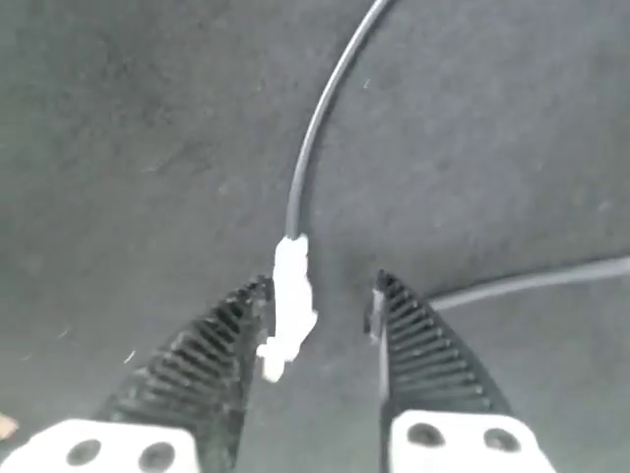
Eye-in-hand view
Looking through the camera, point column 409, row 295 is about 11.7 cm away.
The estimated depth of the small white plug at pixel column 292, row 313 from the camera is 16.1 cm.
As the crow flies, the small white plug at pixel column 292, row 313 to point column 409, row 295 is 5.6 cm.
Between point column 505, row 78 and point column 316, row 416, the one closer to the camera is point column 505, row 78.
The camera sees point column 212, row 236 at a depth of 15.5 cm.
Measured from the camera, the farther of point column 197, row 260 and point column 193, row 377 is point column 197, row 260.
In the real scene, point column 597, row 379 and point column 316, row 416 are separated by 11.7 cm, point to point.
Point column 597, row 379 lies at roughly 18.4 cm from the camera.
